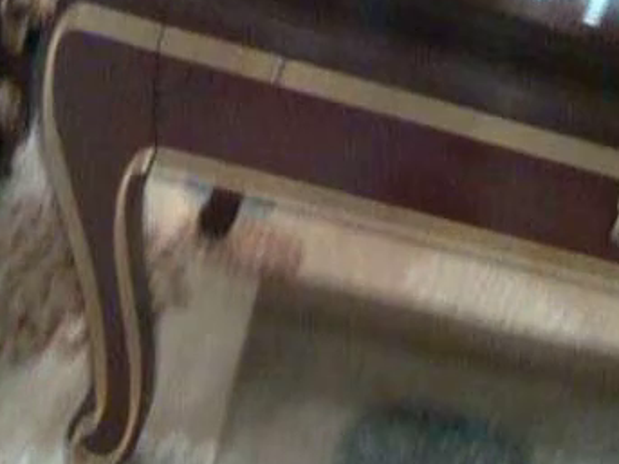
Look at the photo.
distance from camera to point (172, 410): 85.5 centimetres
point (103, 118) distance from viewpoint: 63.1 centimetres
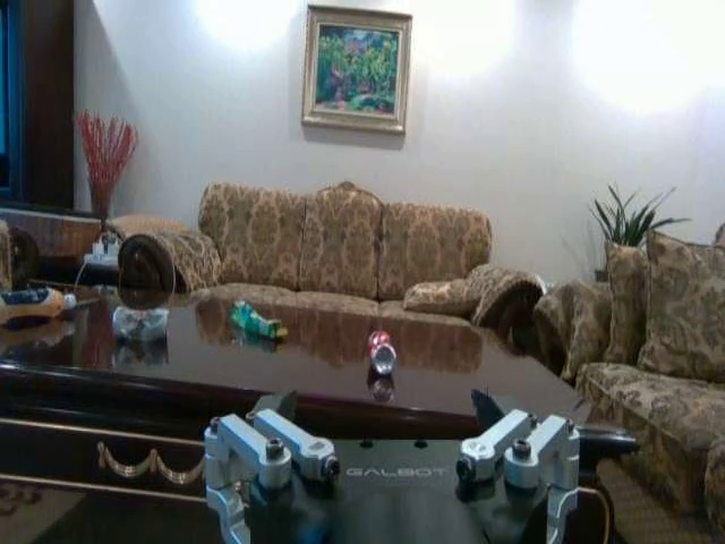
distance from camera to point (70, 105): 282.5 centimetres
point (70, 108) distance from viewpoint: 282.6 centimetres
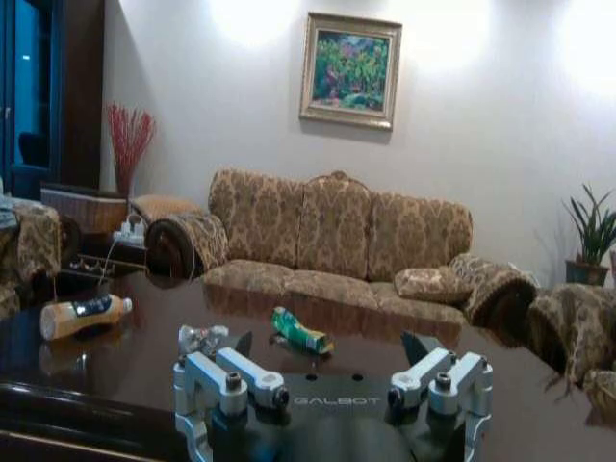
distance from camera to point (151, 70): 277.2 centimetres
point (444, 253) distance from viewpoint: 231.1 centimetres
